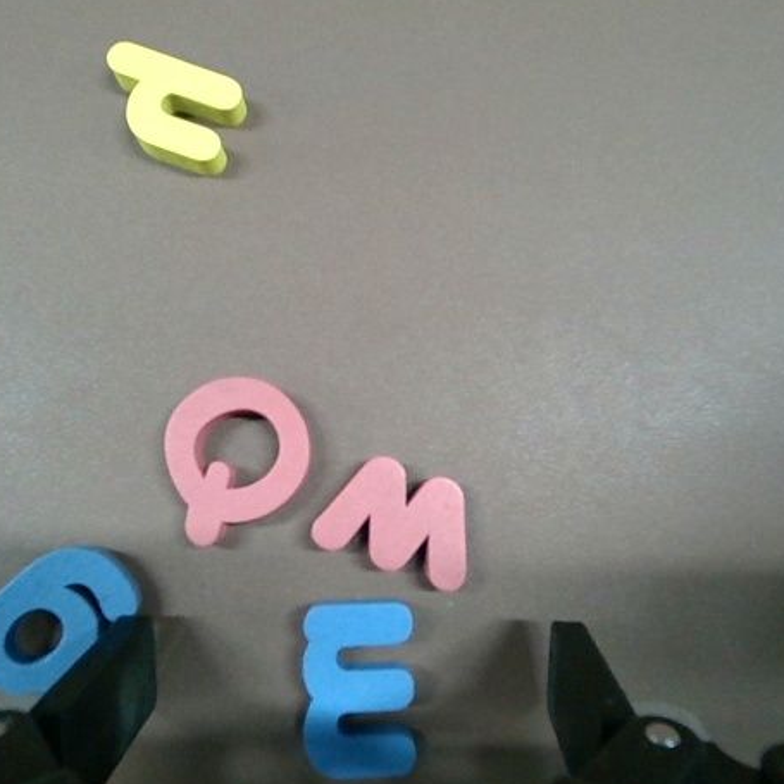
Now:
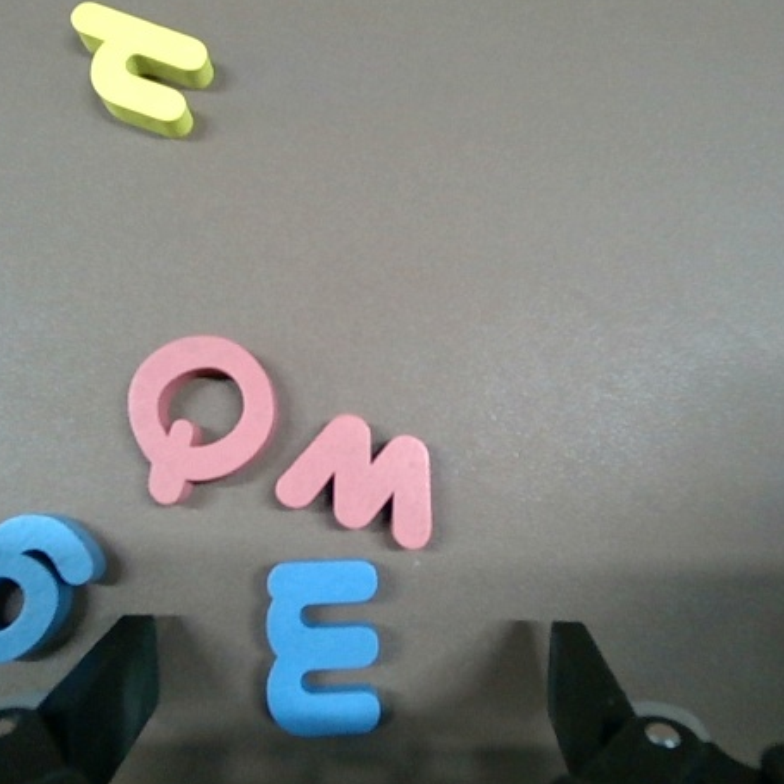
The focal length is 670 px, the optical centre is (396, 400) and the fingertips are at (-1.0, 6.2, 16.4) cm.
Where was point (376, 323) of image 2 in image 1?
[409, 362]
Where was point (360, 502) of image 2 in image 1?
[396, 544]
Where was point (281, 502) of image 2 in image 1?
[317, 544]
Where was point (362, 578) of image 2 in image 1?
[398, 620]
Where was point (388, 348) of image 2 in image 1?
[421, 388]
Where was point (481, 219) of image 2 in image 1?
[513, 257]
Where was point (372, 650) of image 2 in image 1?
[408, 692]
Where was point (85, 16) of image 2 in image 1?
[121, 55]
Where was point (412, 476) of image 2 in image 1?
[447, 518]
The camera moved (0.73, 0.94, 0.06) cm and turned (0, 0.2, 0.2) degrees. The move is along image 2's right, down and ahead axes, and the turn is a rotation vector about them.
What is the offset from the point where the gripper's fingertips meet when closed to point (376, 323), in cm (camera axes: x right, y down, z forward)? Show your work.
Match in image 1: (409, 362)
Lens distortion: small
With the camera's turn undone = (409, 362) rotated by (0, -0.2, -0.2) degrees = (407, 362)
Disparity in y = 362 − 323 = 39 px
Pixels from centre = 362 − 400 = -38 px
Depth = (focal length × move down − pixels from centre × move ahead) ÷ disparity = (670 × 0.94 − (-38) × 0.06) ÷ 39 = (629.8 − (-2.28)) ÷ 39 = 632.08 ÷ 39 = 16.2 cm
Right of the camera = (x − centre x) × depth ÷ focal length = (376 − 396) × 16.2 ÷ 670 = -0.5 cm
Down from the camera = (y − centre y) × depth ÷ focal length = (323 − 400) × 16.2 ÷ 670 = -1.9 cm
Offset = (right, down, depth) − fingertips = (-0.5, -1.9, 16.2) − (-1.0, 6.2, 16.4) = (0.5, -8.1, -0.2) cm
Would closing now pinch that exact spot? no
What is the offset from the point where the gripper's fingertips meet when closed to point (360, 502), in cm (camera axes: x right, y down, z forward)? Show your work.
Match in image 1: (396, 544)
Lens distortion: small
With the camera's turn undone = (396, 544) rotated by (0, -0.2, -0.2) degrees = (394, 544)
Disparity in y = 544 − 502 = 42 px
Pixels from centre = 544 − 400 = 144 px
Depth = (focal length × move down − pixels from centre × move ahead) ÷ disparity = (670 × 0.94 − 144 × 0.06) ÷ 42 = (629.8 − 8.64) ÷ 42 = 621.16 ÷ 42 = 14.8 cm
Right of the camera = (x − centre x) × depth ÷ focal length = (360 − 396) × 14.8 ÷ 670 = -0.8 cm
Down from the camera = (y − centre y) × depth ÷ focal length = (502 − 400) × 14.8 ÷ 670 = 2.3 cm
Offset = (right, down, depth) − fingertips = (-0.8, 2.3, 14.8) − (-1.0, 6.2, 16.4) = (0.2, -3.9, -1.6) cm
Would closing now pinch that exact spot? no
